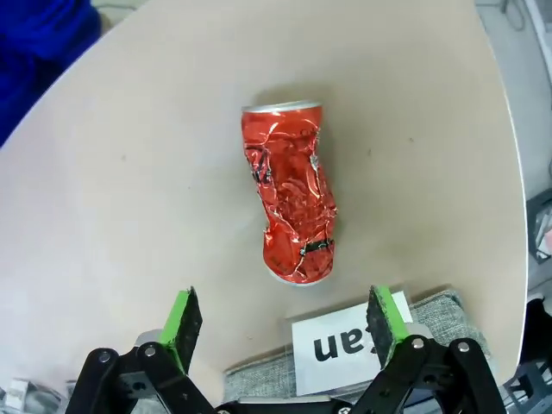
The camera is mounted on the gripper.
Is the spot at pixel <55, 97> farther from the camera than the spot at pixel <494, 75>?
yes
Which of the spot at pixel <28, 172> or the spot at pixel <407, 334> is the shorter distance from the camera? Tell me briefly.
That's the spot at pixel <407, 334>.
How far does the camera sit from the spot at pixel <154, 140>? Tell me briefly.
Around 230 mm.
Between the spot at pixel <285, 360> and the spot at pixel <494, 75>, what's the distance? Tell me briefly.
About 324 mm, straight-line.
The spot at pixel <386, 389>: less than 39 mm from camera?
no
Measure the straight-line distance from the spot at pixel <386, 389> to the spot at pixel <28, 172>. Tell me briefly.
That's roughly 353 mm.
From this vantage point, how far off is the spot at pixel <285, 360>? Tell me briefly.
Estimated at 295 mm.
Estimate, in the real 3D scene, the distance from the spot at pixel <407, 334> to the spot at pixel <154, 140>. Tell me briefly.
It comes to 219 mm.
